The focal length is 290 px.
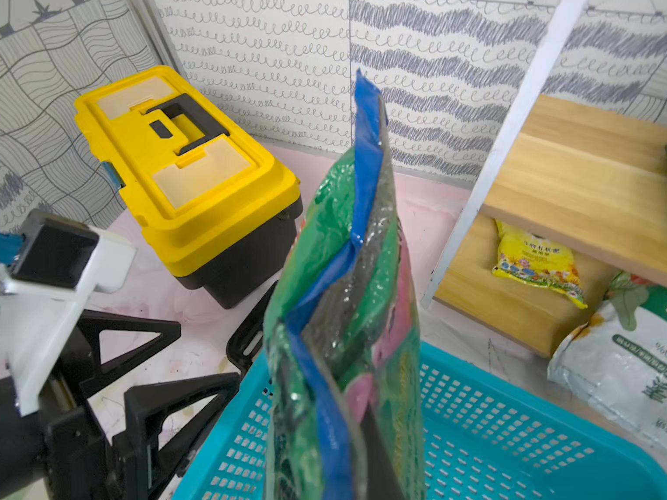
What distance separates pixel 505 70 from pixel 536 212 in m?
0.305

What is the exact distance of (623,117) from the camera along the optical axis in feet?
1.016

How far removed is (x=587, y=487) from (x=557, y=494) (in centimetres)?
4.6

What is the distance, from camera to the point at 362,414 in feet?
0.220

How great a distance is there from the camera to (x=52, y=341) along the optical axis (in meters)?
0.154

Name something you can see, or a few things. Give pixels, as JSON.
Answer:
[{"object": "green soil bag", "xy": [339, 269]}]

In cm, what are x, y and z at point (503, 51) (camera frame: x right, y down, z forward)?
(25.1, -27.2, 41.5)

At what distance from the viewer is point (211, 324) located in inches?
17.20

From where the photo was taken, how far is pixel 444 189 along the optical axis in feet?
1.846

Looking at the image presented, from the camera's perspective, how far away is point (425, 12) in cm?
41.1

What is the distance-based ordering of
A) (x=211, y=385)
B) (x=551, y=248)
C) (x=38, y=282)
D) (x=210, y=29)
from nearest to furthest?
1. (x=38, y=282)
2. (x=211, y=385)
3. (x=551, y=248)
4. (x=210, y=29)

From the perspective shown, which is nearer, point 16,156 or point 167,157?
point 167,157

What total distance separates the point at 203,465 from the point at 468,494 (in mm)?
265

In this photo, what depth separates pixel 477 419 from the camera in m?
0.300

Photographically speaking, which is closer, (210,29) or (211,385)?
(211,385)

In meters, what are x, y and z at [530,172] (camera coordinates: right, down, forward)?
(0.190, -0.070, 0.273)

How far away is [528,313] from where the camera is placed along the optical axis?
37.5 centimetres

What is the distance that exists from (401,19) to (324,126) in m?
0.236
